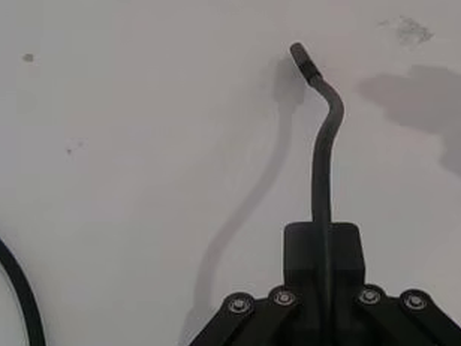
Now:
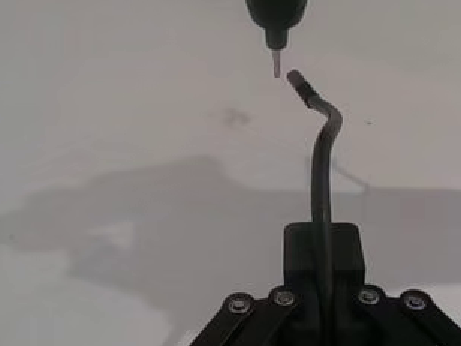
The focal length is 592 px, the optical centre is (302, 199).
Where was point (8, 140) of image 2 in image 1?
[153, 12]
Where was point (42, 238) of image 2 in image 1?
[168, 132]
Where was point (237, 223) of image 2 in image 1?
[397, 157]
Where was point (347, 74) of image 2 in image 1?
out of view
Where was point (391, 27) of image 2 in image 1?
out of view
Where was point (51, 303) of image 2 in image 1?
[164, 210]
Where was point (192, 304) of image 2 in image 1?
hidden
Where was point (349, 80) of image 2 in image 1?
out of view
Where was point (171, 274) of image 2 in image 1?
[306, 205]
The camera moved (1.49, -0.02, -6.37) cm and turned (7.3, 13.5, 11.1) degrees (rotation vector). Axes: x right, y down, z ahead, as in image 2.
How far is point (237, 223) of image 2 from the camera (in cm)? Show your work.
In image 1: (397, 157)
Lens distortion: small
Corrected for the turn = (397, 157) rotated by (-7.3, -13.5, -11.1) degrees = (255, 229)
Parallax in x = 255 - 237 = 18 px
Pixels from centre = 255 - 302 = -47 px
Depth = (focal length × move right - pixels from centre × move ahead) / parallax = (592 × 1.49 - (-47) × (-6.37)) / 18 = (882.08 - 299.39) / 18 = 582.69 / 18 = 32.4 cm
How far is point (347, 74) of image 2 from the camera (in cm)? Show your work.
In image 1: out of view, so can't triangulate
Estimated depth ≈ 42.0 cm
